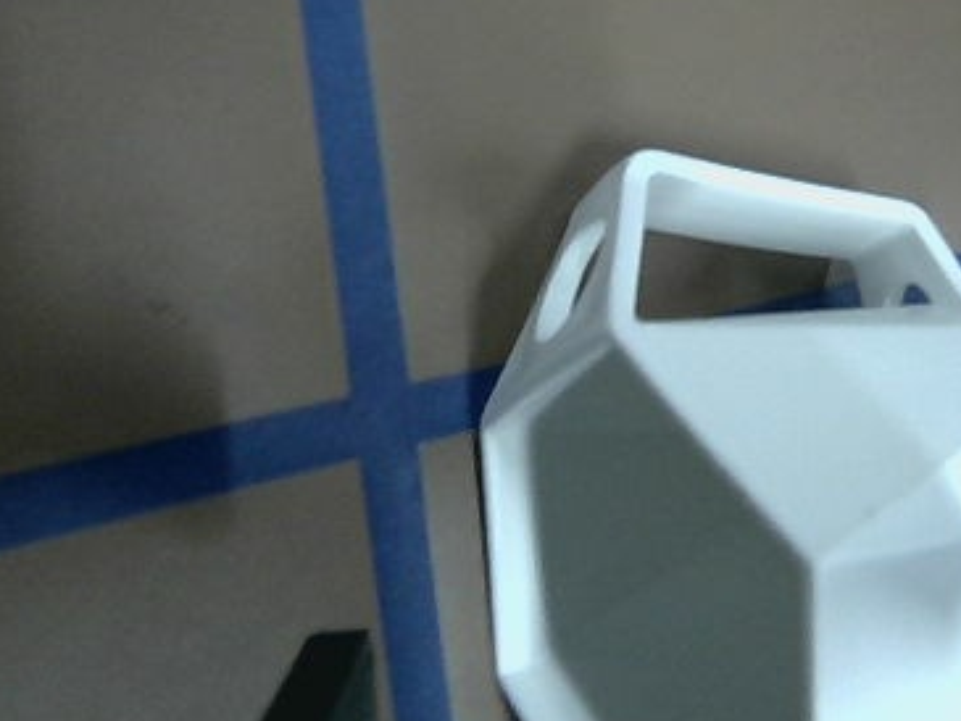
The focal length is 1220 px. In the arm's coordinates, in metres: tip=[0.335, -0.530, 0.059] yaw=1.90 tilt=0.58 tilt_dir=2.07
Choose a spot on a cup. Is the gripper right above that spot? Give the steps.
Cup: at (862, 546)
Going straight down, the gripper lands at: (751, 643)
Offset right in the image ≈ 0.010 m
Offset up in the image ≈ 0.014 m
Image right, in the arm's axes = (cos(yaw), sin(yaw)) = (cos(1.90), sin(1.90)) = (-0.323, 0.946)
Image up, in the arm's axes = (-sin(yaw), cos(yaw)) = (-0.946, -0.323)
Move = offset right × image right + offset up × image up = 0.010 × (-0.323, 0.946) + 0.014 × (-0.946, -0.323) = (-0.016, 0.005) m
Goal = tip + move = (0.335, -0.530) + (-0.016, 0.005) = (0.319, -0.525) m
Length of the move = √((-0.016)² + 0.005²) = 0.017 m
Lined up (within 0.02 m)? 0.017 < 0.02, so yes
